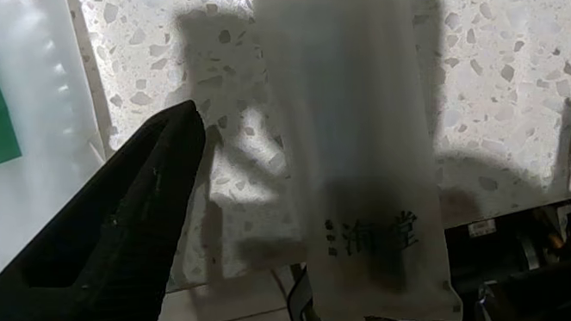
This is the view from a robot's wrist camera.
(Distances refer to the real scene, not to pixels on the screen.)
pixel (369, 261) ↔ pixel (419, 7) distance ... 6.5 centimeters
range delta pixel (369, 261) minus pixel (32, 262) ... 5.3 centimeters
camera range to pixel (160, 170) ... 10.0 centimeters
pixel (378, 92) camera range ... 13.0 centimeters
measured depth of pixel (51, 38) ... 13.4 centimeters
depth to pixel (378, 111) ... 13.0 centimeters
